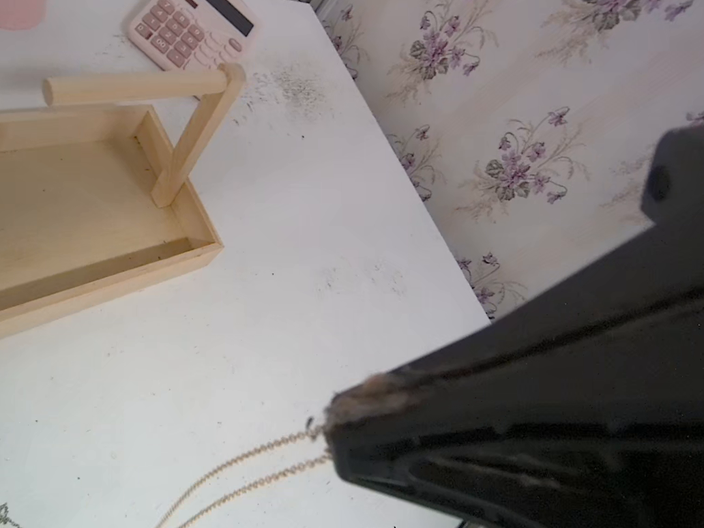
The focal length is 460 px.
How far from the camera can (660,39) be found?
2.163ft

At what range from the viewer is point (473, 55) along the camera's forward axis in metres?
0.757

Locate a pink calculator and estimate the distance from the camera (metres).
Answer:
(193, 19), 0.537 metres

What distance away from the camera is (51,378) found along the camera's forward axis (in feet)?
0.925

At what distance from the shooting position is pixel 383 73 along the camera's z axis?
2.720ft

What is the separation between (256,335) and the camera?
431 millimetres

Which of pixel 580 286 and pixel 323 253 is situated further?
pixel 323 253

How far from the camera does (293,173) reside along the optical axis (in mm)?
582

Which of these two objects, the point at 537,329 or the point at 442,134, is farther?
the point at 442,134

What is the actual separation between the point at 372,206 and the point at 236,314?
11.81 inches

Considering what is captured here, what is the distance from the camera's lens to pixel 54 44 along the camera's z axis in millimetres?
409

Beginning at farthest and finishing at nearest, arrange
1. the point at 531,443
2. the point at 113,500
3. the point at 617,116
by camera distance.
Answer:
the point at 617,116 → the point at 113,500 → the point at 531,443

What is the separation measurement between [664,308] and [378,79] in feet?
2.635

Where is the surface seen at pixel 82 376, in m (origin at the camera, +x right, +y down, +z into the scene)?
(-0.198, 0.077, 0.299)

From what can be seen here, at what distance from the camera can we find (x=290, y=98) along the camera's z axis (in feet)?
2.126

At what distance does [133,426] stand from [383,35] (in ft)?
2.337

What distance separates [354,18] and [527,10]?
26.3 cm

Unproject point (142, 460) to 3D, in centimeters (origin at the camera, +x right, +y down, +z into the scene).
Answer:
(-15.4, 13.6, 30.5)

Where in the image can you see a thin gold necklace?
[246,491]
